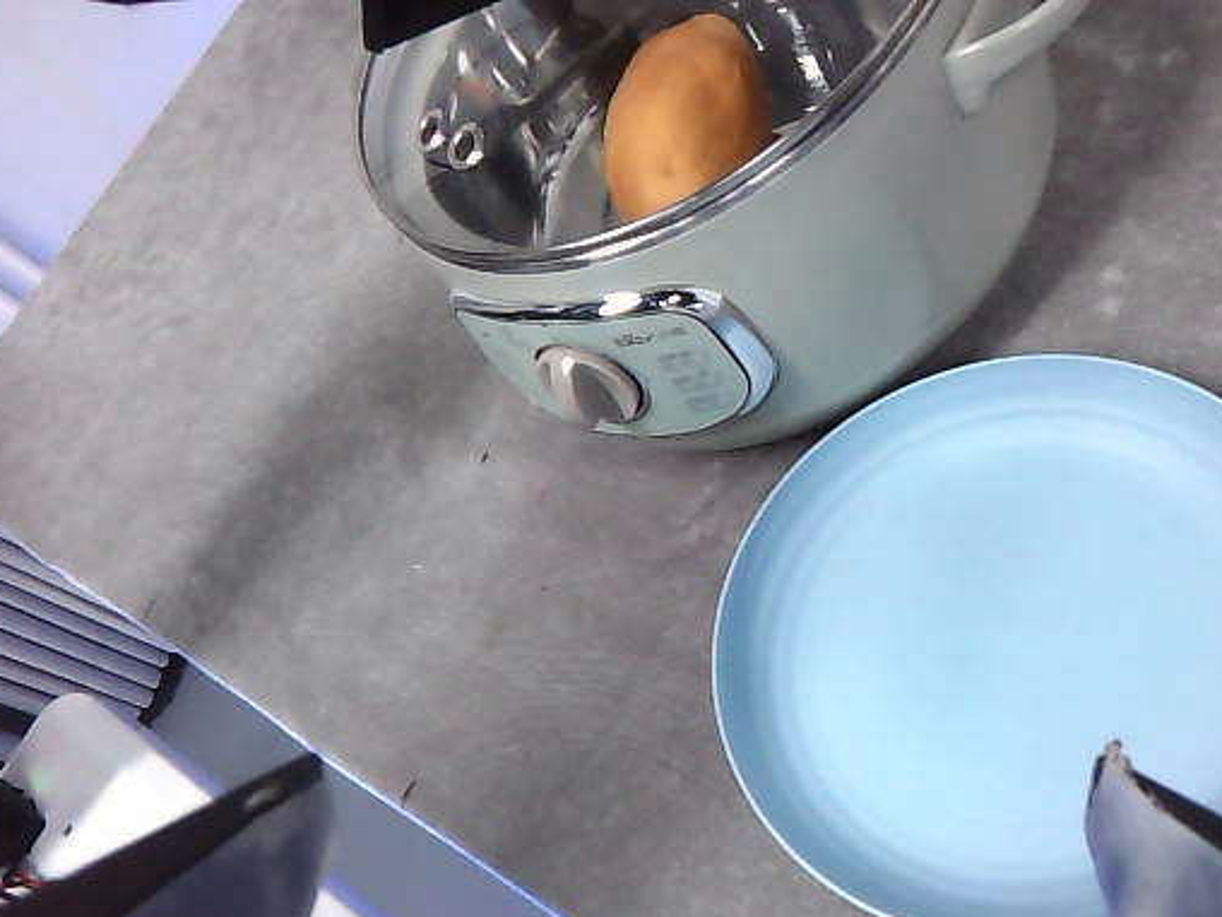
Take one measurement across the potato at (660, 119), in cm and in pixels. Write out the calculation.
True size: about 6.5 cm
Opposite edges: (604, 148), (761, 70)
Size in pixels = sqrt((761 - 604)^2 + (148 - 70)^2) = 175 px
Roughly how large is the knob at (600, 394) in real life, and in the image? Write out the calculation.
True size: about 4.2 cm
Opposite edges: (534, 361), (641, 415)
Size in pixels = sqrt((641 - 534)^2 + (415 - 361)^2) = 120 px
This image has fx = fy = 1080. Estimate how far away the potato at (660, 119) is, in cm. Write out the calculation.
Distance from the camera = focal length * true size / size in pixels = 1080 * 6.5 / 175 = 40.1 cm
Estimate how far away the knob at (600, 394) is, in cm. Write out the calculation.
Distance from the camera = focal length * true size / size in pixels = 1080 * 4.2 / 120 = 37.8 cm
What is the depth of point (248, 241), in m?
0.683
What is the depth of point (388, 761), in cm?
46.6
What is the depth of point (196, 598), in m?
0.564
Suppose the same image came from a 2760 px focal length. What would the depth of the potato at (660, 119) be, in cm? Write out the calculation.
Distance from the camera = focal length * true size / size in pixels = 2760 * 6.5 / 175 = 102.5 cm
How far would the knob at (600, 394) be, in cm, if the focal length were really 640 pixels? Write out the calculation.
Distance from the camera = focal length * true size / size in pixels = 640 * 4.2 / 120 = 22.4 cm
